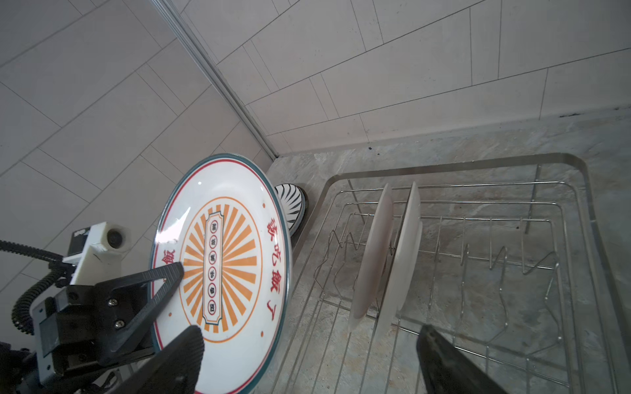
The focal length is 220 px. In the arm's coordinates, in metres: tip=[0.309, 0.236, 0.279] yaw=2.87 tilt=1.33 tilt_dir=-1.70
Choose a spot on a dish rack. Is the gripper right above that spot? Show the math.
Dish rack: at (502, 286)
Spot straight below the gripper: below the image
Error right in the image ≈ 0.136 m
Error up in the image ≈ 0.113 m
Image right, in the arm's axes = (cos(yaw), sin(yaw)) = (cos(2.87), sin(2.87)) = (-0.963, 0.268)
Image up, in the arm's axes = (-sin(yaw), cos(yaw)) = (-0.268, -0.963)
Move = error right · image right + error up · image up = 0.136 · (-0.963, 0.268) + 0.113 · (-0.268, -0.963) = (-0.161, -0.072) m
New position = tip + move = (0.309, 0.236) + (-0.161, -0.072) = (0.148, 0.164) m
Length of the move = √((-0.161)² + (-0.072)²) = 0.176 m
Lined up (within 0.02 m)? 0.176 ≥ 0.02, so no
